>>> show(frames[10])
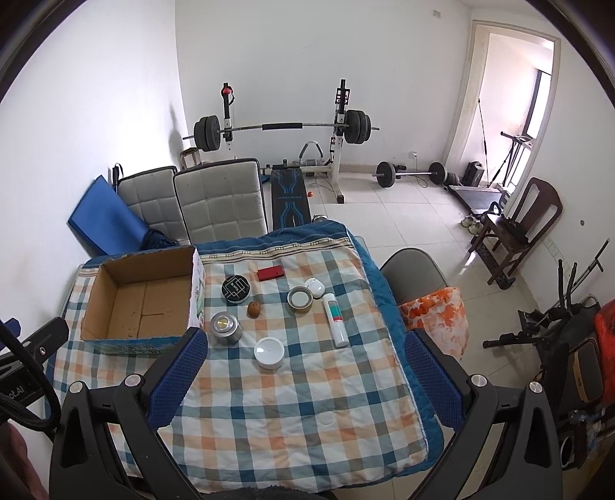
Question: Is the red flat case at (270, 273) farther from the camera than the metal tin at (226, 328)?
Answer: Yes.

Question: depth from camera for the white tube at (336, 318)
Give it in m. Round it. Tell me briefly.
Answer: It's roughly 0.58 meters from the lens.

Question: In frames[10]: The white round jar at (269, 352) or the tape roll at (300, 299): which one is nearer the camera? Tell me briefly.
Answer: The white round jar, by the look of it.

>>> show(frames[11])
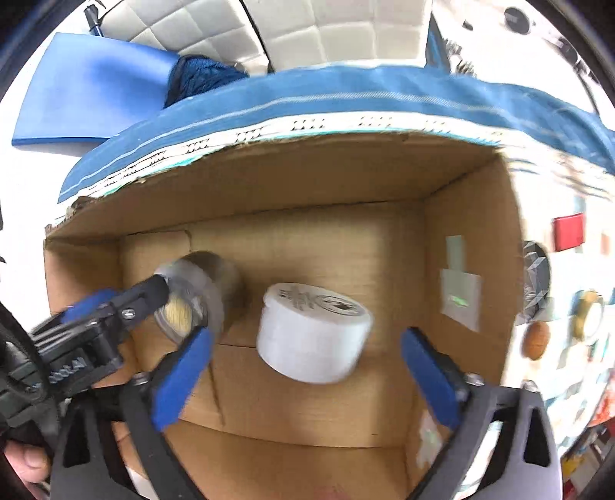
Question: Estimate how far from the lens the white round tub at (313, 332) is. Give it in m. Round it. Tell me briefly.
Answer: Depth: 0.12 meters.

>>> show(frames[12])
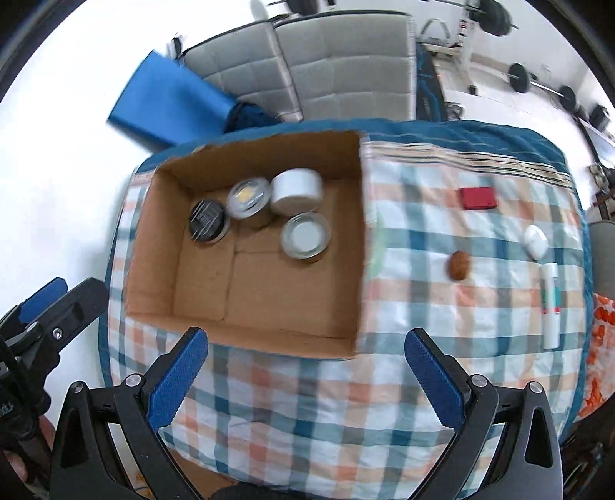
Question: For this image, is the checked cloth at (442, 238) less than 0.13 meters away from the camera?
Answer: No.

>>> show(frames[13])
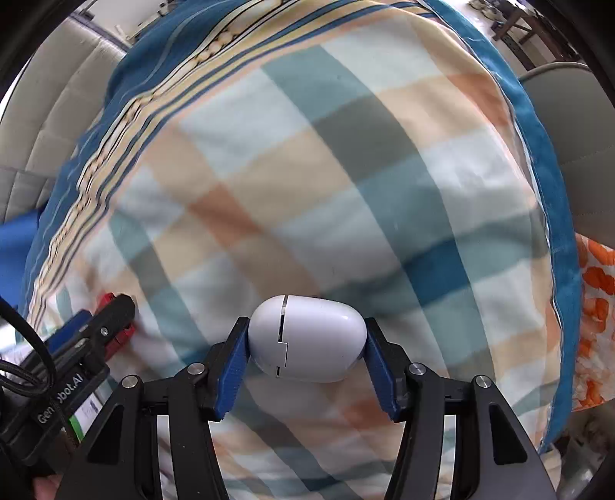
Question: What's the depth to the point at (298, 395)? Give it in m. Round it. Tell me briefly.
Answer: About 0.12 meters from the camera.

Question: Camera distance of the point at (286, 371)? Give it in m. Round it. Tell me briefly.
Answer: Its depth is about 0.10 meters.

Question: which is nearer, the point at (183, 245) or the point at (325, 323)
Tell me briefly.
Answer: The point at (325, 323) is closest.

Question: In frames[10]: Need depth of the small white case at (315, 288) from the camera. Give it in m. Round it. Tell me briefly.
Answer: I'd say 0.64 meters.

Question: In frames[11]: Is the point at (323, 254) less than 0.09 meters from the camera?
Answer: No.

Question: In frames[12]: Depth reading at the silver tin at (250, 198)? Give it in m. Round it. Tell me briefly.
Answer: Estimated at 0.34 meters.

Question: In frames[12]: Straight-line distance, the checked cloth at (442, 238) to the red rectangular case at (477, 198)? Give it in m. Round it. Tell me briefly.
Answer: Somewhere around 0.10 meters.

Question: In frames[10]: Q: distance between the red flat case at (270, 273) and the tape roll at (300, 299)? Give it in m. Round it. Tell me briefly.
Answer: Estimated: 0.12 meters.

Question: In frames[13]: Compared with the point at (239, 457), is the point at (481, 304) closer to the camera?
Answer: Yes.

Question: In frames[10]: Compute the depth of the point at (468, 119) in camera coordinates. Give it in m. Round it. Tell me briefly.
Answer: 1.99 meters from the camera.

